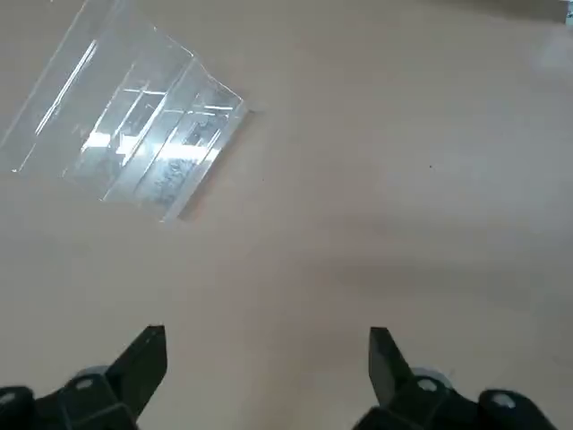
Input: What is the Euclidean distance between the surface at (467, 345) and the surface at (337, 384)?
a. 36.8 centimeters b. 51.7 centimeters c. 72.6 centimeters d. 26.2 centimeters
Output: d
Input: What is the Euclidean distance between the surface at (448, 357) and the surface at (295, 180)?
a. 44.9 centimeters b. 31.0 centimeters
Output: a
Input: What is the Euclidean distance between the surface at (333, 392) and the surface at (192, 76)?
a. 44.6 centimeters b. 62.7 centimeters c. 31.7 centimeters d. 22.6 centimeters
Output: b
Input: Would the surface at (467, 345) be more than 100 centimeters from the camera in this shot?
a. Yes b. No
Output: b
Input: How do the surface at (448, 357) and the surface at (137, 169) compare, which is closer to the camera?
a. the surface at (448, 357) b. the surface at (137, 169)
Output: b
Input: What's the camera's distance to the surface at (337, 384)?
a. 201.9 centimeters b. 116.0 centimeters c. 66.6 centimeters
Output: c
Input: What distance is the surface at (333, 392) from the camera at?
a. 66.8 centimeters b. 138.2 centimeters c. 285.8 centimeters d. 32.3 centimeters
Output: a
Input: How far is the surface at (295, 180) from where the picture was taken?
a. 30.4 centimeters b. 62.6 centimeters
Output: b
